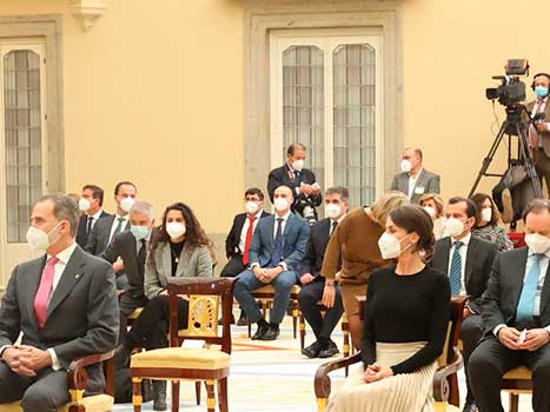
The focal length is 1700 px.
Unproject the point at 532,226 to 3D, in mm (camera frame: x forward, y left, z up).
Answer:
(7918, -1207, -95)

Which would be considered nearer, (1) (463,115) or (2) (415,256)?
(2) (415,256)

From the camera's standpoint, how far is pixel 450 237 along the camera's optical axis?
30.3 feet

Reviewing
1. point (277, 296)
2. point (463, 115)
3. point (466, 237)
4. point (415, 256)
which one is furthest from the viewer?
point (463, 115)

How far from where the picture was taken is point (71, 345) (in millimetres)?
6911

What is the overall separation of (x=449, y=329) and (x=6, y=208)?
38.9 ft

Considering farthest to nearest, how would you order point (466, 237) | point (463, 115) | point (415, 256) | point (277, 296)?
point (463, 115), point (277, 296), point (466, 237), point (415, 256)

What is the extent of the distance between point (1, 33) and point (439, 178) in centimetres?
507

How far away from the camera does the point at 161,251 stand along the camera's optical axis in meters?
10.3

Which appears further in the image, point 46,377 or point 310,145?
point 310,145

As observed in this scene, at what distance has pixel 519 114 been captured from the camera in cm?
1492

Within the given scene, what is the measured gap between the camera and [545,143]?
1516cm

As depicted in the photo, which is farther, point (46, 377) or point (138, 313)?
point (138, 313)

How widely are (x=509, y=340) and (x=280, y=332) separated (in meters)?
6.84

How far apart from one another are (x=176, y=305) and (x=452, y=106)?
7.14 meters

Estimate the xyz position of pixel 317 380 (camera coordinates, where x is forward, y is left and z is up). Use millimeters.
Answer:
(6539, -162, -673)

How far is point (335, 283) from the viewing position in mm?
12439

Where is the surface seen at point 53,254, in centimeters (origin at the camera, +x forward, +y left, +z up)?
(714, 91, -20)

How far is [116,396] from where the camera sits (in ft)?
32.8

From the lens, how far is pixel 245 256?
14.1 metres

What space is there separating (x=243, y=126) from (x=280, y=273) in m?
3.63

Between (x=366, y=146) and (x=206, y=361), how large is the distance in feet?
27.1

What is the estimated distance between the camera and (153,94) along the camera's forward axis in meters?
17.4
